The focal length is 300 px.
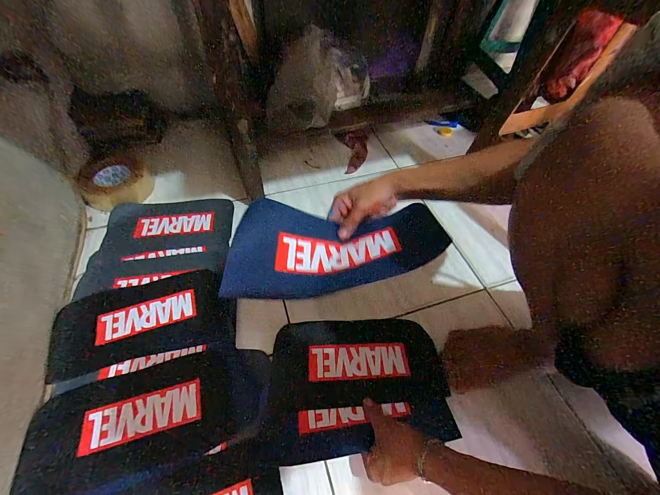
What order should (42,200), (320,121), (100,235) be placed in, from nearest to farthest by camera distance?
(42,200), (100,235), (320,121)

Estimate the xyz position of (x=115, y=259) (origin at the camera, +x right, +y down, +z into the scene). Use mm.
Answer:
(-450, 25, 620)

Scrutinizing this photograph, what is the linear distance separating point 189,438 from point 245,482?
0.345 feet

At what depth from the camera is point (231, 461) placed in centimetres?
42.4

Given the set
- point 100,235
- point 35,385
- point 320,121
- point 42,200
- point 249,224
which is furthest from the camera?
point 320,121

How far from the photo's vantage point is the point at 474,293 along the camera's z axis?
599 mm

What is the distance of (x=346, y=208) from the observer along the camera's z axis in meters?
0.45

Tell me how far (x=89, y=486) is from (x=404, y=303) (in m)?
0.55

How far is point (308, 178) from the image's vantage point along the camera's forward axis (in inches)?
30.58

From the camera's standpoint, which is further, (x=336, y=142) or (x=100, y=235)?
(x=336, y=142)

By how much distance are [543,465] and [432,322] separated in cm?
24.0

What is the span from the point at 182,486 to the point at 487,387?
18.85 inches

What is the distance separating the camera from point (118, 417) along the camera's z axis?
0.46 m

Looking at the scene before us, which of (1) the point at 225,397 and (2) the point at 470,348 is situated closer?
(1) the point at 225,397

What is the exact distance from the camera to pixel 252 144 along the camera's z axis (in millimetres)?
816

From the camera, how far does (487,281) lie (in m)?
0.61

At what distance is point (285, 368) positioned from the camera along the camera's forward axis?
1.641 feet

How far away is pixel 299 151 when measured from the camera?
0.86 meters

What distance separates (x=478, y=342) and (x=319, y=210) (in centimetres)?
49.0

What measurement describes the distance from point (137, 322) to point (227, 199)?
33.8cm

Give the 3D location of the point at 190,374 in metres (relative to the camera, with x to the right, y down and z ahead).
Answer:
(-0.233, 0.211, 0.493)

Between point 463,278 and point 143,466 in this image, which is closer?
point 143,466

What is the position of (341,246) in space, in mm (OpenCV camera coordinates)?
(17, -2, 427)
